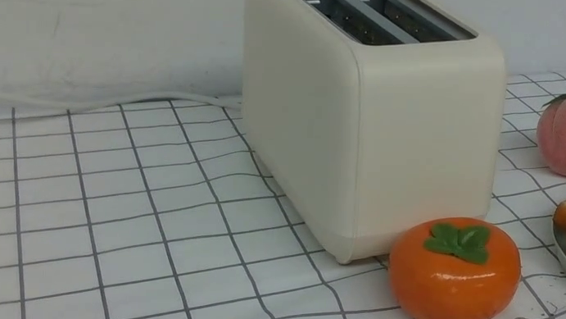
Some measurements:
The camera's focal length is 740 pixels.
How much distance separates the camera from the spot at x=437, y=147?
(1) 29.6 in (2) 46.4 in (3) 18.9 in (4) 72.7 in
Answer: 3
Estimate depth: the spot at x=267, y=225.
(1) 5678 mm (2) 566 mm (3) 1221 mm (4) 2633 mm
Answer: 2
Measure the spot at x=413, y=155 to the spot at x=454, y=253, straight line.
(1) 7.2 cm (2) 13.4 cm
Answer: 1
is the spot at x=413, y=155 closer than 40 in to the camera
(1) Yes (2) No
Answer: 1
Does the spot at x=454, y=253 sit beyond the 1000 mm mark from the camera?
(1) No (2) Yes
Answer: 1
